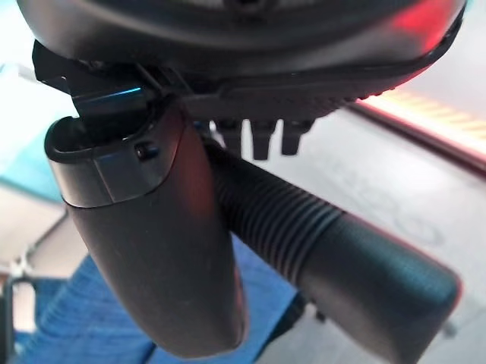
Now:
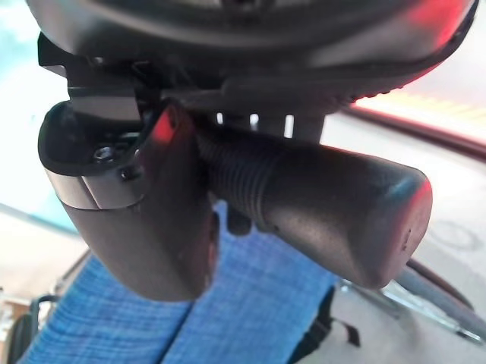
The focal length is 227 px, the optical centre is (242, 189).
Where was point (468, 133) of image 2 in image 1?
[446, 137]
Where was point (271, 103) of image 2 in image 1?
on the gripper
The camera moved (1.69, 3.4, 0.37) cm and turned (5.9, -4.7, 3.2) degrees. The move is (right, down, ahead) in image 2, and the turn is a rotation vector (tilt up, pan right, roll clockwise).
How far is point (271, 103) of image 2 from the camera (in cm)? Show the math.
In image 1: it moves with the camera, so can't triangulate
Estimated depth ≈ 6.3 cm
